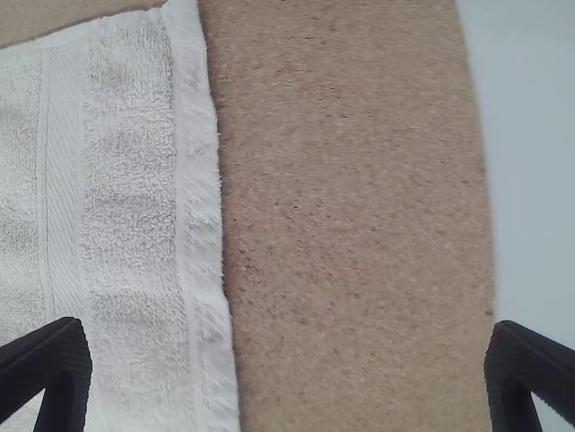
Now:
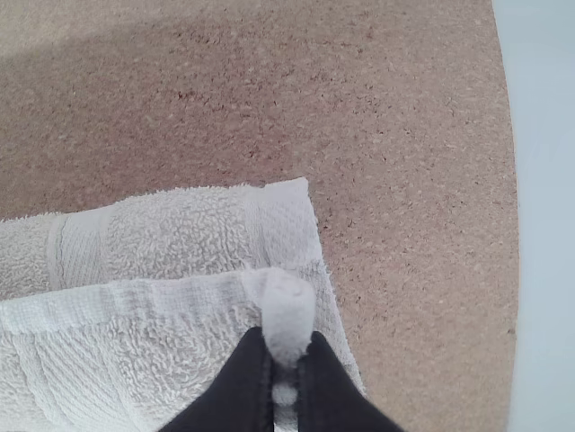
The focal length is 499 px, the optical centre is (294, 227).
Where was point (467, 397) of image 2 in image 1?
[447, 379]
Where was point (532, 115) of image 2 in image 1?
[499, 94]
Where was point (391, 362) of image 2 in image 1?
[364, 342]
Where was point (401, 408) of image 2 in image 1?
[378, 390]
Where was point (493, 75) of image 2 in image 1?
[456, 57]
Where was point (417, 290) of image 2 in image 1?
[387, 269]
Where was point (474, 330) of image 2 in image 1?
[450, 309]
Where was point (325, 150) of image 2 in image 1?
[290, 137]
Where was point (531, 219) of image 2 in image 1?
[504, 196]
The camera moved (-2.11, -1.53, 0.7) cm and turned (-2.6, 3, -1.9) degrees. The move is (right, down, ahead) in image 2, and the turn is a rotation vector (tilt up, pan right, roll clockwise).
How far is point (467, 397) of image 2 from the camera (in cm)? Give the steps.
In image 1: (447, 379)
Lens distortion: too large to triangulate
Depth ≈ 18.2 cm
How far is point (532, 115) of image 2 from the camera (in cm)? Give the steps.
In image 1: (499, 94)
Lens distortion: too large to triangulate
Depth ≈ 18.1 cm
